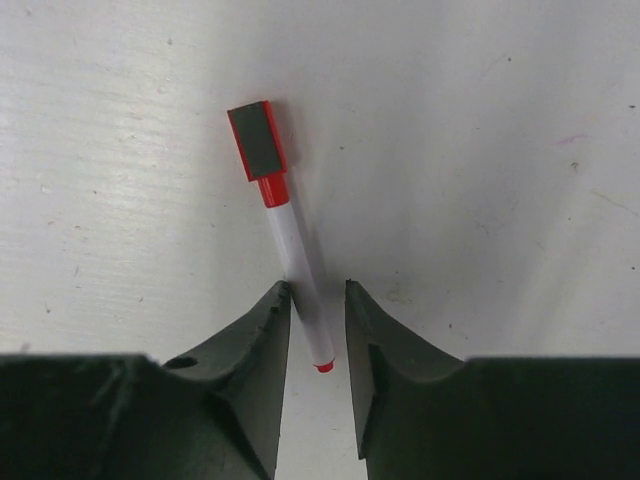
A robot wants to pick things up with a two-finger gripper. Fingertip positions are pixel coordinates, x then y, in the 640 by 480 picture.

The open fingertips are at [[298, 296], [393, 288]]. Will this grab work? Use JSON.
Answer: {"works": false, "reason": "slips"}

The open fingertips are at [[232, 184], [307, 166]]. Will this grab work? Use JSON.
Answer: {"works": true}

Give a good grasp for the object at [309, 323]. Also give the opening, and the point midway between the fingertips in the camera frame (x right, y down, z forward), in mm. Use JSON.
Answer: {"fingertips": [[230, 230], [332, 214]], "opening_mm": 37, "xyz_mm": [-14, -7, 139]}

